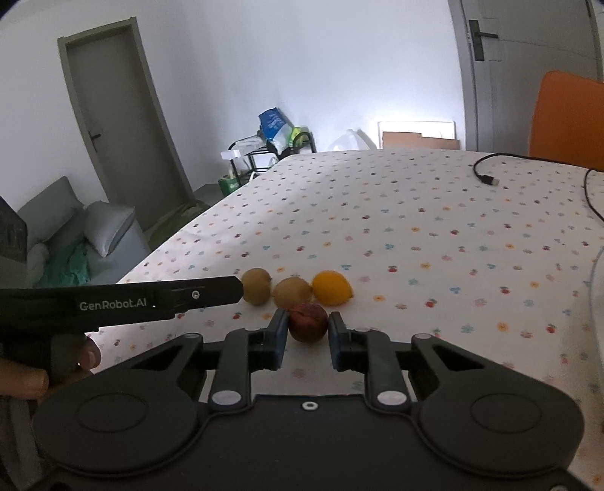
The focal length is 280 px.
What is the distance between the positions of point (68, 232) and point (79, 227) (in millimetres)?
110

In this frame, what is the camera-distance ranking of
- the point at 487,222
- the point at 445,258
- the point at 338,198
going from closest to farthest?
1. the point at 445,258
2. the point at 487,222
3. the point at 338,198

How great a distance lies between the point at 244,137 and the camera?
81.33 inches

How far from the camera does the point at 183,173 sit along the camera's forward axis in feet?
7.912

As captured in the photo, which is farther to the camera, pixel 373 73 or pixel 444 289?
pixel 373 73

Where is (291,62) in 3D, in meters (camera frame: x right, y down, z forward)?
(-0.122, -1.203, 1.514)

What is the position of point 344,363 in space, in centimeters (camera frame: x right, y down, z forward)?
(1.2, 3.9, 9.2)

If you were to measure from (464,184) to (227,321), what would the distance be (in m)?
0.293

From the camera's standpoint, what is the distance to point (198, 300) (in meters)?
0.148

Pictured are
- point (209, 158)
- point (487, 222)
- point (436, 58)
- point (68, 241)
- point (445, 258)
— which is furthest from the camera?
point (209, 158)

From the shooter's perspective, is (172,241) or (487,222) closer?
(487,222)

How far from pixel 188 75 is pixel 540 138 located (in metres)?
2.473

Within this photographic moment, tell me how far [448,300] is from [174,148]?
2.673 metres

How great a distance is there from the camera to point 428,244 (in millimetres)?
222

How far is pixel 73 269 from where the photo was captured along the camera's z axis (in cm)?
113.6

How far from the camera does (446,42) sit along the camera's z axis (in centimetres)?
103.0

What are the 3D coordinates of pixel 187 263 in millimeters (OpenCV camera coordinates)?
(-134, 13, 288)

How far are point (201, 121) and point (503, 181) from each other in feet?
8.039

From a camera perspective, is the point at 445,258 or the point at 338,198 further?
the point at 338,198

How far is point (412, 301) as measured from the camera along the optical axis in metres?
0.179

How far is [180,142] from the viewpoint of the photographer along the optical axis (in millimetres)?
2261

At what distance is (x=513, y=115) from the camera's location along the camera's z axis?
106.0 cm

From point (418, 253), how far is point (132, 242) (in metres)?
1.513
